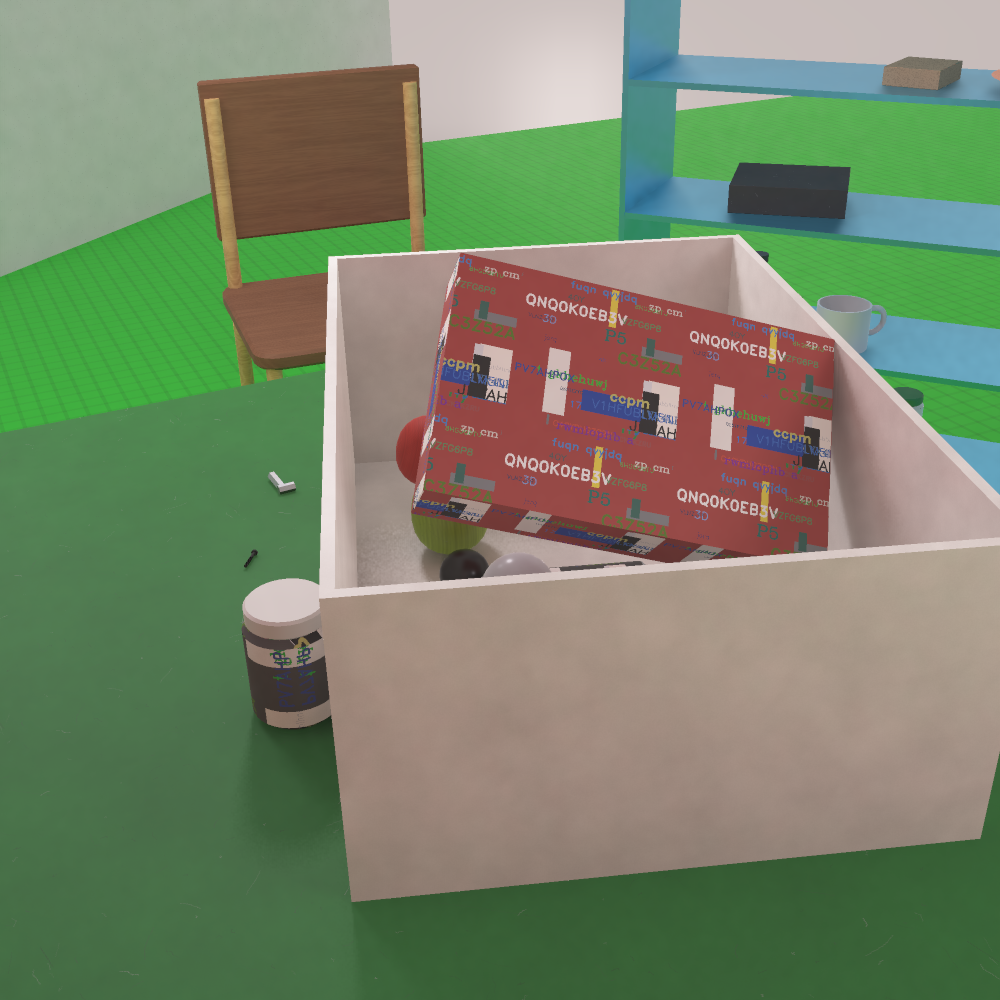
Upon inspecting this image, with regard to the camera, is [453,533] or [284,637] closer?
[284,637]

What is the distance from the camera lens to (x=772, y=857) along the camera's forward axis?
0.77m

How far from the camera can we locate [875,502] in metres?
0.89

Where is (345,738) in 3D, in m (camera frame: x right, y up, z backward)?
(-0.087, -0.134, -0.689)

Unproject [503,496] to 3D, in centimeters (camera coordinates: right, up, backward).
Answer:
(0.2, 0.2, -84.7)

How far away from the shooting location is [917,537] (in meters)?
0.83

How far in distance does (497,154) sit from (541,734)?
16.299ft

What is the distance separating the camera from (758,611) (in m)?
0.68

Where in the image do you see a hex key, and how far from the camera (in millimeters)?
(281, 485), 1215 millimeters

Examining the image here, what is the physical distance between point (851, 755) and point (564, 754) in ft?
0.58

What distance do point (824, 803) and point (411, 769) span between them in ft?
0.84

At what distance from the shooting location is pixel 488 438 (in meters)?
0.86

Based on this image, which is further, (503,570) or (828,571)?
(503,570)

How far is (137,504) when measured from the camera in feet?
3.95

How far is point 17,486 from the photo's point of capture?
4.076 feet

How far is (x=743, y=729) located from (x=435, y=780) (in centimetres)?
18.2

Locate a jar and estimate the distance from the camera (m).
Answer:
(286, 654), 0.856 m

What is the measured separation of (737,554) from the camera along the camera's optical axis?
0.88 meters

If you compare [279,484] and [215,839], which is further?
[279,484]
